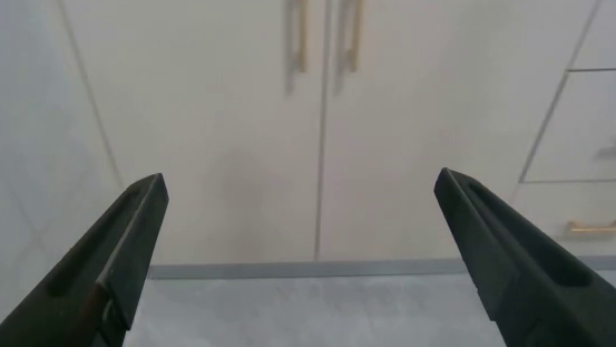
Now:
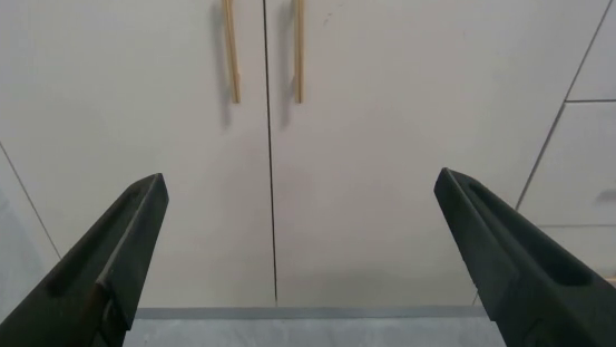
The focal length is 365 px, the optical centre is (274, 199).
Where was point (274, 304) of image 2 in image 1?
[315, 257]
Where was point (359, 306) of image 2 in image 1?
[389, 260]
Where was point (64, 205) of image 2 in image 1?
[141, 166]
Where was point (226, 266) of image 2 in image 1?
[276, 222]
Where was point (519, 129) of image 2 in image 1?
[532, 94]
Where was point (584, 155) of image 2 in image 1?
[585, 117]
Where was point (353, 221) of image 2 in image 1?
[389, 178]
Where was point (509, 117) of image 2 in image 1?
[524, 83]
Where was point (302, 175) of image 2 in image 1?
[349, 136]
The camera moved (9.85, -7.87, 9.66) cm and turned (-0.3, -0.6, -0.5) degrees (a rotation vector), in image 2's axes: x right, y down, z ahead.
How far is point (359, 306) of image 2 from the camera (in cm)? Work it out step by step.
Match in image 1: (389, 260)
Lens distortion: small
Corrected for the turn = (389, 260) rotated by (0.3, 0.6, 0.5) degrees = (393, 259)
Shift in y = 259 − 306 = -47 px
Pixels from centre = 259 − 199 = 60 px
Depth = (focal length × move down − pixels from centre × move ahead) ÷ shift = (365 × (-7.87) − 60 × 9.66) ÷ (-47) = (-2872.55 − 579.6) ÷ (-47) = -3452.15 ÷ (-47) = 73.5 cm
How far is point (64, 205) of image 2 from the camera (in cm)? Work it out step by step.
Match in image 1: (141, 166)
Lens distortion: small
Corrected for the turn = (141, 166) rotated by (0.3, 0.6, 0.5) degrees = (146, 163)
Shift in x = 146 − 64 = 82 px
Pixels from centre = 146 − 274 = -128 px
Depth = (focal length × move right − pixels from centre × move ahead) ÷ shift = (365 × 9.85 − (-128) × 9.66) ÷ 82 = (3595.25 − (-1236.48)) ÷ 82 = 4831.73 ÷ 82 = 58.9 cm
